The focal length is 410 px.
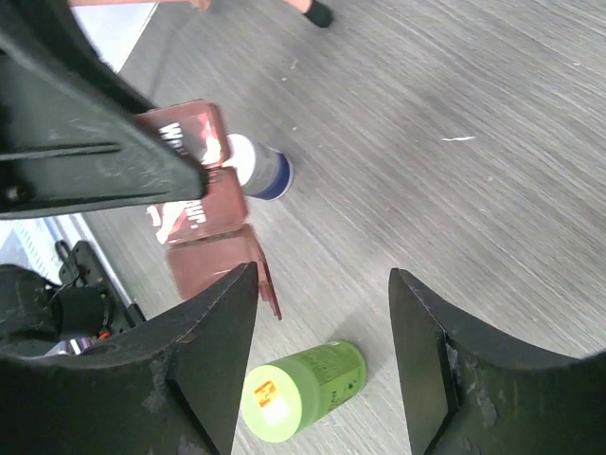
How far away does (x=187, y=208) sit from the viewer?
0.588 ft

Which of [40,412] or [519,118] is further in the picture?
[519,118]

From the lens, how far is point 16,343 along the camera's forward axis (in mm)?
413

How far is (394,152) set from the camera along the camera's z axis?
0.350 meters

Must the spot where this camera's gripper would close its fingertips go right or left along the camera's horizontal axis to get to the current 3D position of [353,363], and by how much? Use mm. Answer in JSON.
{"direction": "right", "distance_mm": 35}

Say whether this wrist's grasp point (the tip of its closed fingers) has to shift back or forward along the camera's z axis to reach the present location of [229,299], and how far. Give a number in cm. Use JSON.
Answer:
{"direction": "back", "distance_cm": 3.4}

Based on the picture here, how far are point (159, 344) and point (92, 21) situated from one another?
649mm

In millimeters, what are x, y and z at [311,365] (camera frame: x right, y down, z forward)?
(6, 97, 289)

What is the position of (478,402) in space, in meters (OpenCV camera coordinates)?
(0.027, 0.027, 0.061)

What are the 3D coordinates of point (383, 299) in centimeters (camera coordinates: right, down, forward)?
(6.9, 6.0, 34.3)

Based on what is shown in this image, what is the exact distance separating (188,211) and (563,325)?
25.9cm

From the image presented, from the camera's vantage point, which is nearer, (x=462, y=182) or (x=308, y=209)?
(x=462, y=182)

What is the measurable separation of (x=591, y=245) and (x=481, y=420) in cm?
26.9

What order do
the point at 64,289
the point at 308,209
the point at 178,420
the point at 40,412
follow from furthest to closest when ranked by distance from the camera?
the point at 64,289 > the point at 308,209 > the point at 178,420 > the point at 40,412

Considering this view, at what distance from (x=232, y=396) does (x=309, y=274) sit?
0.268m

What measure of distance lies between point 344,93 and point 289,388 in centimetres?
26.1

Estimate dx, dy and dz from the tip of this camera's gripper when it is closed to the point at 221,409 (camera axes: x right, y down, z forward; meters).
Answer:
(-0.027, 0.029, -0.044)

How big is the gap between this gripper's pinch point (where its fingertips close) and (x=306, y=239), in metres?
0.239

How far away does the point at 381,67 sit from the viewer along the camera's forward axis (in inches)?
14.30

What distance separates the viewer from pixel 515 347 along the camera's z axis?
7.5cm

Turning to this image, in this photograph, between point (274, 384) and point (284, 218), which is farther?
point (284, 218)

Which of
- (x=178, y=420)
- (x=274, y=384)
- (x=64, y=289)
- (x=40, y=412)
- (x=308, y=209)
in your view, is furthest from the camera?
(x=64, y=289)

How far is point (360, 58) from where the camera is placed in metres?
0.375

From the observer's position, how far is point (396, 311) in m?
0.133

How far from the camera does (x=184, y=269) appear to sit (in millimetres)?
186

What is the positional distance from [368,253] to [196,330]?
277 millimetres

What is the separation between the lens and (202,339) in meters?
0.090
